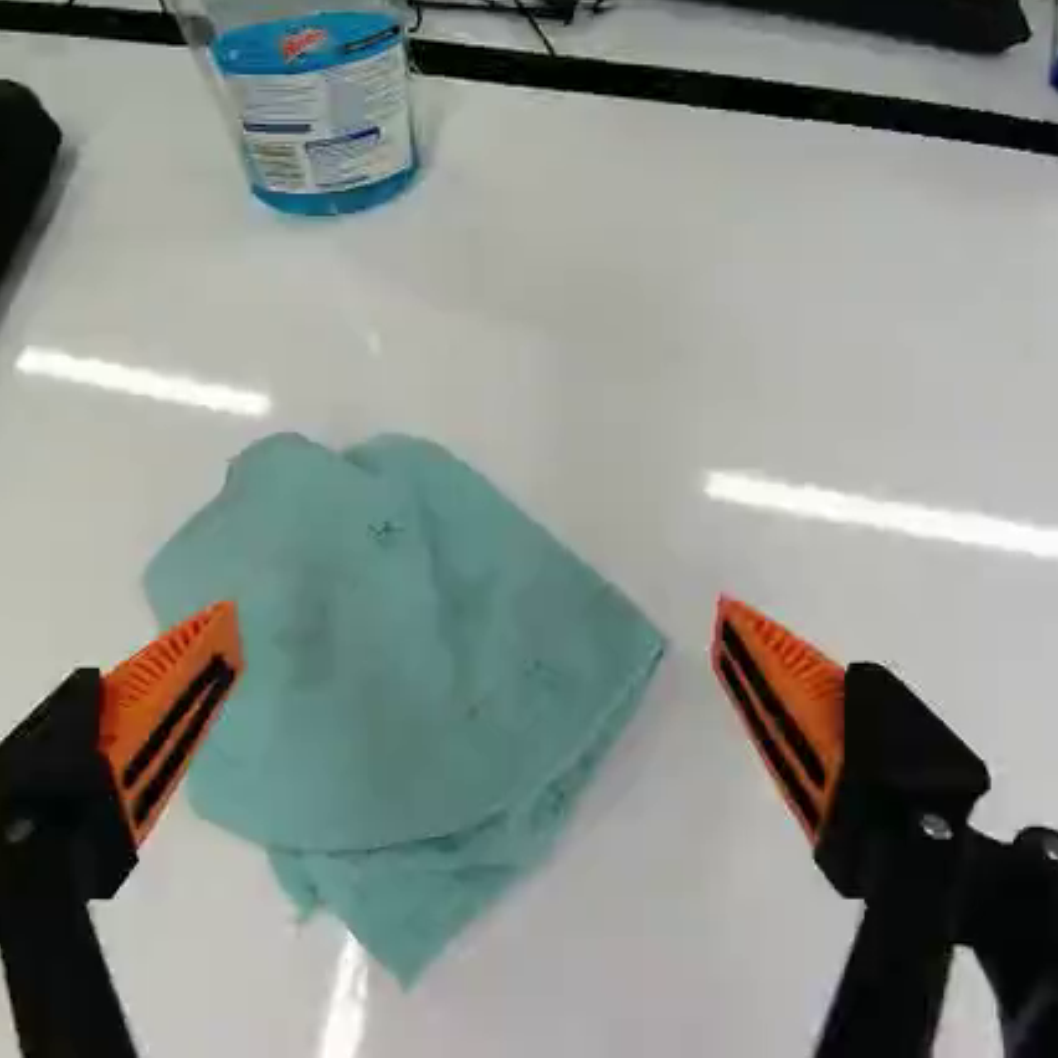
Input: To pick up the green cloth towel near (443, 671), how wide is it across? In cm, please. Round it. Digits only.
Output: 22
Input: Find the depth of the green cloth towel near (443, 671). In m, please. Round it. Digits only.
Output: 0.26
